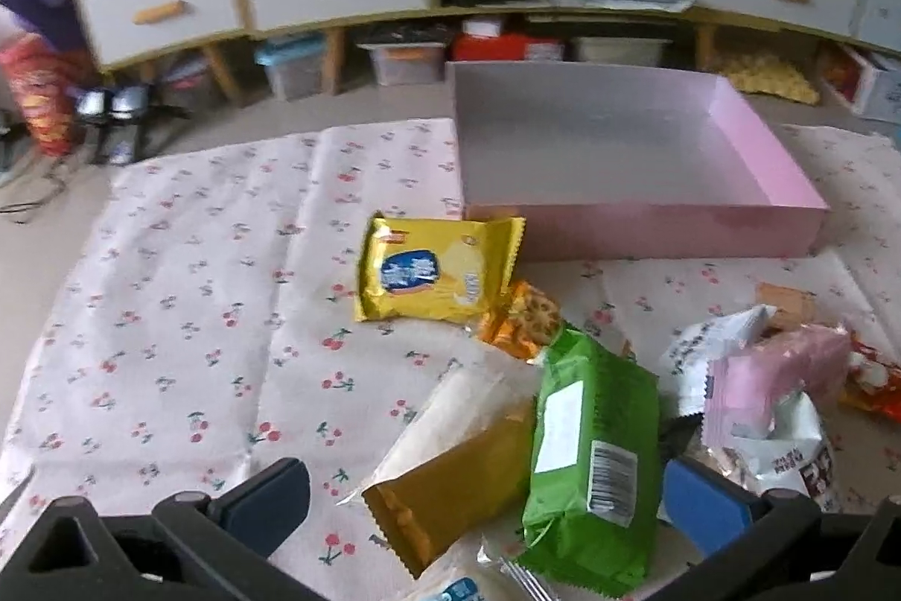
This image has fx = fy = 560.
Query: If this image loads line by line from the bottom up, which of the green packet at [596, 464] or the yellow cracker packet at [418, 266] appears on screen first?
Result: the green packet
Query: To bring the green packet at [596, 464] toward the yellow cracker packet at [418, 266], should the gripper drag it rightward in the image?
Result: no
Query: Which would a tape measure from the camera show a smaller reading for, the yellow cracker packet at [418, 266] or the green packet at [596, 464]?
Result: the green packet
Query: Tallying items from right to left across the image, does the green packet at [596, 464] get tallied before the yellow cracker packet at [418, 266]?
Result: yes
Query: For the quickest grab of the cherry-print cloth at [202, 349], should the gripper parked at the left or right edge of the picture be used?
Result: left
